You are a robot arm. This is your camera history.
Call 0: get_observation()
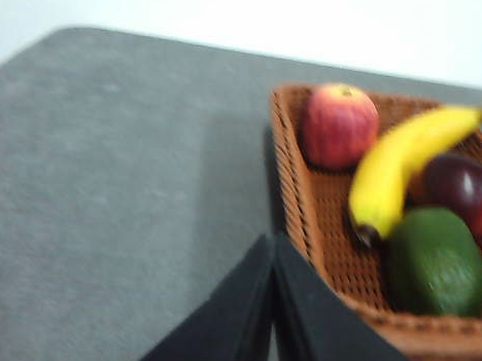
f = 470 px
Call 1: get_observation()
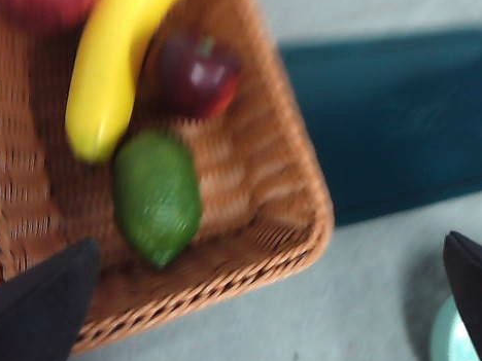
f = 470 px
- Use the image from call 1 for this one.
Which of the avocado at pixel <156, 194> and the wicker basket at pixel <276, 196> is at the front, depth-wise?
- The avocado is closer to the camera.
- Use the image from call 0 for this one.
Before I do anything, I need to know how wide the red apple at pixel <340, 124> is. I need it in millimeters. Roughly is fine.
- That'd be about 67 mm.
